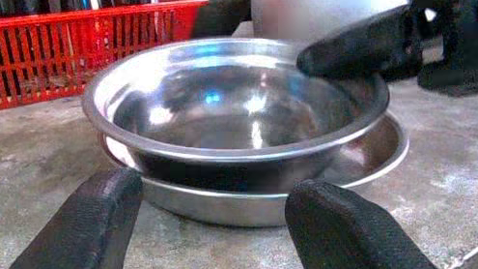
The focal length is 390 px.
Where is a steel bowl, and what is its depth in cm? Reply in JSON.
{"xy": [222, 113], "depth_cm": 27.0}
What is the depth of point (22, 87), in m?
0.392
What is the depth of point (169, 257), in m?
0.173
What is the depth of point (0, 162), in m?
0.277
